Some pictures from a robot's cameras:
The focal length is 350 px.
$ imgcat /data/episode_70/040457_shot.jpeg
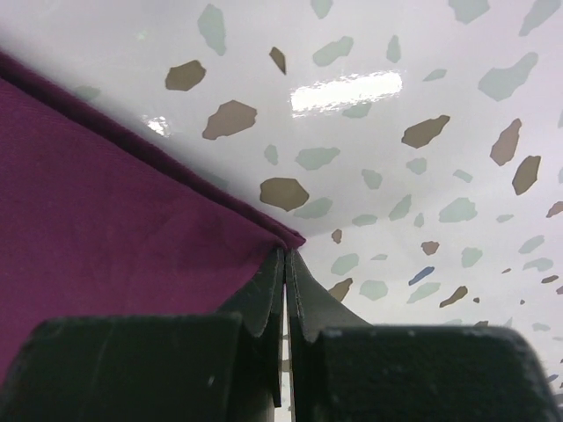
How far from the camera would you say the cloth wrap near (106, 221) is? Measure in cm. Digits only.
13.7
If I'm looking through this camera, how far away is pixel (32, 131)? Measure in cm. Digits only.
11.3
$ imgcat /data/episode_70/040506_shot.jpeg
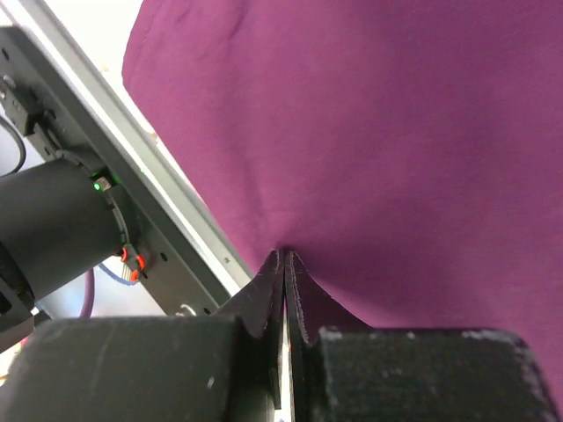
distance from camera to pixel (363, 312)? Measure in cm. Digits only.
13.6
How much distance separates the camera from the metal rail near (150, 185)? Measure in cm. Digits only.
18.2
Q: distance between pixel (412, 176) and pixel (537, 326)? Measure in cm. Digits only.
6.0
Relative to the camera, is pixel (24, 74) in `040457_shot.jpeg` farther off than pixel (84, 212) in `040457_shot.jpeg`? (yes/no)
no
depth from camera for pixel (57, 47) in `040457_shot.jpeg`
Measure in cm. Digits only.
10.2
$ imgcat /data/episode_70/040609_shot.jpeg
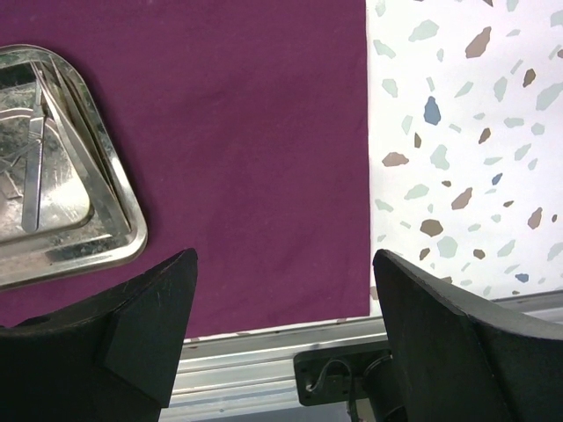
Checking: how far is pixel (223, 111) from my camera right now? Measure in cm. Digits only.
24.4
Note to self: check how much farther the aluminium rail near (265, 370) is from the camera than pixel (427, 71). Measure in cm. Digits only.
11.0
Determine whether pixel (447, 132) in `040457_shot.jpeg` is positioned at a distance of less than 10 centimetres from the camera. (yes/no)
no
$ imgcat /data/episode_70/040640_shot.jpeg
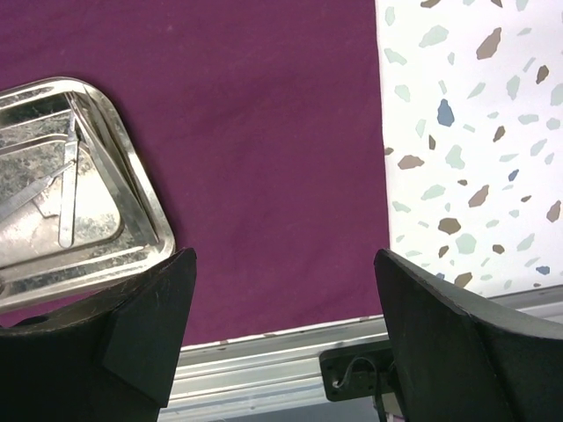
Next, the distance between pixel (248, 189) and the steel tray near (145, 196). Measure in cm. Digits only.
8.1
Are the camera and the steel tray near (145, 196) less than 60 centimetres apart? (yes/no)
yes
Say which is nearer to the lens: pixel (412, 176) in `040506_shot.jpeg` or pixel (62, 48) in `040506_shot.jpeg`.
pixel (412, 176) in `040506_shot.jpeg`
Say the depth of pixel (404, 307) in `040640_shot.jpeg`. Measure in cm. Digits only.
11.2
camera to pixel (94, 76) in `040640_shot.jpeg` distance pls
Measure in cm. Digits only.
23.5
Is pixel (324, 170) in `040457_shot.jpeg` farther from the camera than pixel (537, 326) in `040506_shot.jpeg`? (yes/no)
yes
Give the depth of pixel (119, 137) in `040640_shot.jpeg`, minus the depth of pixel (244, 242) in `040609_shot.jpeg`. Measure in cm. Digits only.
-3.8
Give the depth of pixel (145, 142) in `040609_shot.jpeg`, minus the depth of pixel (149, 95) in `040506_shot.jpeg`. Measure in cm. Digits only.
11.1
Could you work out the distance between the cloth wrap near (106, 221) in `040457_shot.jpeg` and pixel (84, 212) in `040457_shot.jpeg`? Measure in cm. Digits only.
0.9
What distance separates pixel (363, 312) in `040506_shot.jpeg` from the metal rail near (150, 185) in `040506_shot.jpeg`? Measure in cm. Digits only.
12.5
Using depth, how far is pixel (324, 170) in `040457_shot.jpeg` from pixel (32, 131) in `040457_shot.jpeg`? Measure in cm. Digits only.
10.4
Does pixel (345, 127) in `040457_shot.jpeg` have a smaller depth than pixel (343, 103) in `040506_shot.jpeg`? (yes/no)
no
